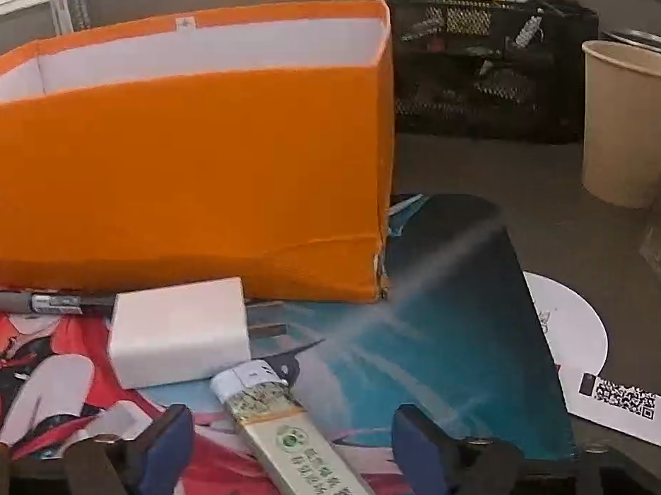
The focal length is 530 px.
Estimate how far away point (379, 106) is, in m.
0.184
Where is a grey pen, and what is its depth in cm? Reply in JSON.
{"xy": [39, 303], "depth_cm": 24.2}
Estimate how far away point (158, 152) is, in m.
0.198
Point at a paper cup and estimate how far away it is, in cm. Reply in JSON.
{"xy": [630, 117], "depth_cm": 25.2}
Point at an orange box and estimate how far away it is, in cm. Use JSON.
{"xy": [138, 174], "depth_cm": 20.5}
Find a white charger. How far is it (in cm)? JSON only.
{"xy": [181, 332], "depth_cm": 19.5}
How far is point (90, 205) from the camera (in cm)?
21.7
